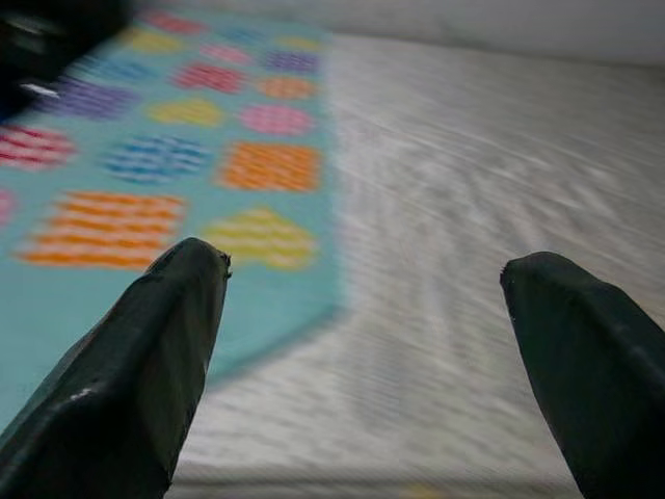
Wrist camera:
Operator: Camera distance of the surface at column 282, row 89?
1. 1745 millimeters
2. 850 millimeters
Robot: 2. 850 millimeters
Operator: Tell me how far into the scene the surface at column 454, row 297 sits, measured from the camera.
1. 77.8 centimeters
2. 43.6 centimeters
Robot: 2. 43.6 centimeters
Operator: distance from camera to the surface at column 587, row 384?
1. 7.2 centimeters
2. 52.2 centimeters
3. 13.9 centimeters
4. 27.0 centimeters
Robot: 1. 7.2 centimeters
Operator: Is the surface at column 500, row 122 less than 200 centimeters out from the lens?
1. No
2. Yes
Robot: 2. Yes
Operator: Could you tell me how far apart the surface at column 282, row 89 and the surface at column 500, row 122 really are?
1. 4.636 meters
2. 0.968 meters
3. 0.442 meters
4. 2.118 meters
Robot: 3. 0.442 meters
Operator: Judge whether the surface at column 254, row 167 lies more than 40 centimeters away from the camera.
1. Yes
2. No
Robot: 1. Yes
